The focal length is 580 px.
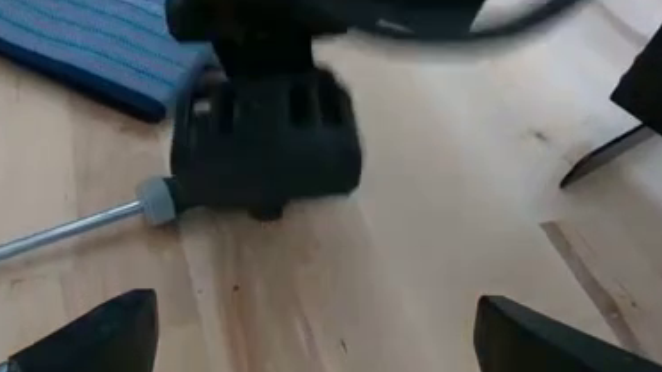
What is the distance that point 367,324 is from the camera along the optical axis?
0.246m

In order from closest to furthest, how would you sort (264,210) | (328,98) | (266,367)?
(328,98) < (266,367) < (264,210)

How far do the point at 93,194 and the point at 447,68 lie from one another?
0.234 metres

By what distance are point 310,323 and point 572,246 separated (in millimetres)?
143

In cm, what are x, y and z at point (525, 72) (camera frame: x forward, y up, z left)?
(39.4, 7.3, -12.5)

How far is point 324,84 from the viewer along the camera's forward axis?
0.187 meters

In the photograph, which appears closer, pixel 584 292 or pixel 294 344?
pixel 294 344

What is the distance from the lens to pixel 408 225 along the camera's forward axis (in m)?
0.288

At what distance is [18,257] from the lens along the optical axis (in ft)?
0.760

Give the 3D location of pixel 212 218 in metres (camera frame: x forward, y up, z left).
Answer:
(0.266, -0.015, 0.056)

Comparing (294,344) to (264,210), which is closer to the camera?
(294,344)

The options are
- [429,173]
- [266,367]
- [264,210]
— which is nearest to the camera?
[266,367]

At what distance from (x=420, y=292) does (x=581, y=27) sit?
0.282 metres

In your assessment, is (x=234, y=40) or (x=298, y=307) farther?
(x=298, y=307)

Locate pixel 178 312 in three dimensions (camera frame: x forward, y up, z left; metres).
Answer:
(0.231, -0.053, 0.064)

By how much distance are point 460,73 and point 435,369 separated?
20.6 cm

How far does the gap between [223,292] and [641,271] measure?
0.205m

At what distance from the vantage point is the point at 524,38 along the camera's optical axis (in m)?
0.416

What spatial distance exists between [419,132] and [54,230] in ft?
0.660

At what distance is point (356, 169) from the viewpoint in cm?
17.7

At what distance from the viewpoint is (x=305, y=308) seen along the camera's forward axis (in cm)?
24.5

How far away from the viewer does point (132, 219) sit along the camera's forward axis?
25.6 cm

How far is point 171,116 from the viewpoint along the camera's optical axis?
303 mm
